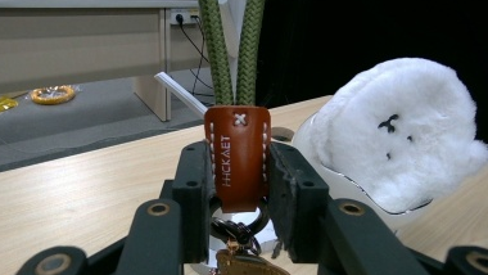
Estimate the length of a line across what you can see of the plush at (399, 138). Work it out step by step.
Real size ≈ 12.6 cm
Edge pixels: (352, 80), (445, 195)
Apparent size = √((445 − 352)² + (195 − 80)²) = 148 px
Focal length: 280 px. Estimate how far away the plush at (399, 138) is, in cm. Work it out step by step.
Depth = focal length × real size / apparent size = 280 × 12.6 / 148 = 23.8 cm
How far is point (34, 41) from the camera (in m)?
1.214
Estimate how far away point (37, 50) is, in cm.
124.0
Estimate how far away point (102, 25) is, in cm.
132.5
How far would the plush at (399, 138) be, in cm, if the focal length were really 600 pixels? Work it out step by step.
Depth = focal length × real size / apparent size = 600 × 12.6 / 148 = 51.1 cm
